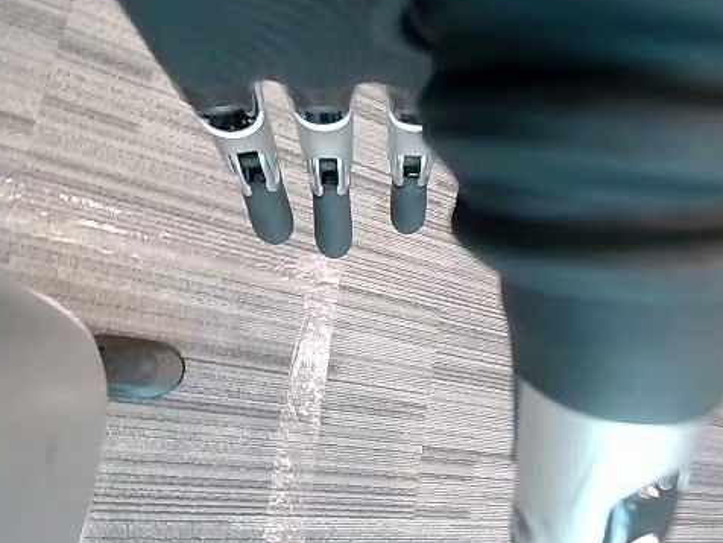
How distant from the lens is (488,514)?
0.68 metres

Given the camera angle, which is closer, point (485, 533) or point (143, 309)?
point (143, 309)

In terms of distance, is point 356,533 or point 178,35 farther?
point 356,533

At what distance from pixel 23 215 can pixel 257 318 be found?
0.26 meters

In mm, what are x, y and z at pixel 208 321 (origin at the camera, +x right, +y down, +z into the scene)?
(-180, 59, 537)

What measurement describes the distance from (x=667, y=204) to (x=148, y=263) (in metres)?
0.54

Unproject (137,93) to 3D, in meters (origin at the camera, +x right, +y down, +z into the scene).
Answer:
(-0.250, -0.197, 0.529)

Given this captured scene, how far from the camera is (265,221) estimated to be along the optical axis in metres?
0.17

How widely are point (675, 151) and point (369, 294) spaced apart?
1.921ft

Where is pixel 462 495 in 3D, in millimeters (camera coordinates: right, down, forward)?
(151, 333, 661)

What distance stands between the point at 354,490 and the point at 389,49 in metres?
0.61

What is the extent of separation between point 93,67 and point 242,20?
1.801ft

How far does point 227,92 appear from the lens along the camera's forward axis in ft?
0.31

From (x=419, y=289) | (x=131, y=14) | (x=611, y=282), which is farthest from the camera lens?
(x=419, y=289)

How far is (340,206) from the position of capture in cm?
16.3

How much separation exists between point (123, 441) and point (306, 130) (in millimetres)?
487

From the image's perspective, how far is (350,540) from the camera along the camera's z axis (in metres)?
0.58

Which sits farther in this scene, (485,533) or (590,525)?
(485,533)

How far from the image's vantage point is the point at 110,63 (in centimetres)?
52.2

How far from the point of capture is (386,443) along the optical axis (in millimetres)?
618

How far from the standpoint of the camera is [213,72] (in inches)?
3.43

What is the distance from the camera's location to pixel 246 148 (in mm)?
134

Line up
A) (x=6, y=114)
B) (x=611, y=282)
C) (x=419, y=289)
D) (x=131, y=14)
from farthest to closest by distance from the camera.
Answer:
(x=419, y=289), (x=6, y=114), (x=131, y=14), (x=611, y=282)
